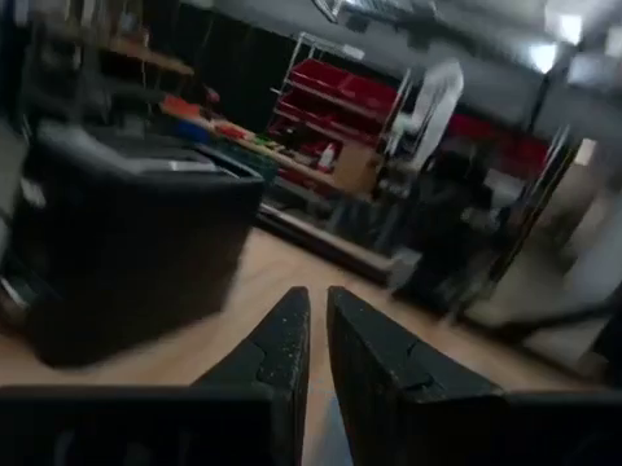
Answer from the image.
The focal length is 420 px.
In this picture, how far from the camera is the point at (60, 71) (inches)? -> about 124.4 in
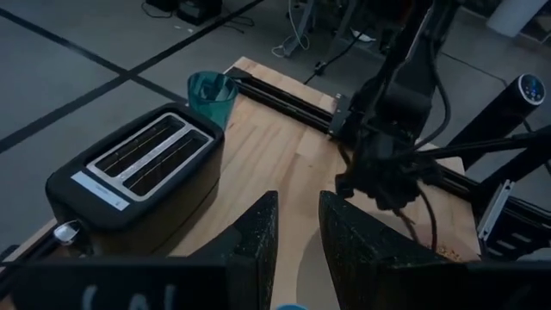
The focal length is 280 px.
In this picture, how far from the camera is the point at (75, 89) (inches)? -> about 69.2 in
